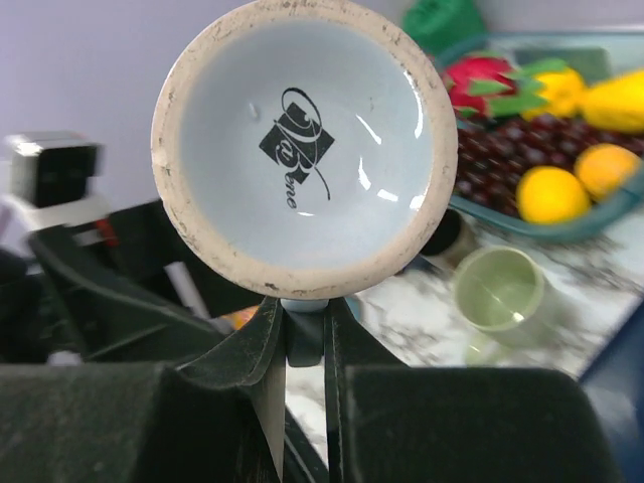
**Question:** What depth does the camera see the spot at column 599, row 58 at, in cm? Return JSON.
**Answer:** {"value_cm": 45.4}

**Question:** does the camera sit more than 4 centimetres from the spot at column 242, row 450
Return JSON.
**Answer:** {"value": true}

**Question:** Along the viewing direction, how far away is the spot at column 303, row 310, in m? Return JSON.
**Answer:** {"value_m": 0.114}

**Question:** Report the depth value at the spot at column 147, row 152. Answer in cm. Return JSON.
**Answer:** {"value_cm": 63.9}

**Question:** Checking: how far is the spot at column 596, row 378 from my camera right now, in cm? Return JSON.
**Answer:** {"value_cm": 36.9}

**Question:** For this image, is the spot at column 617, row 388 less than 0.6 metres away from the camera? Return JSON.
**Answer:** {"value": true}

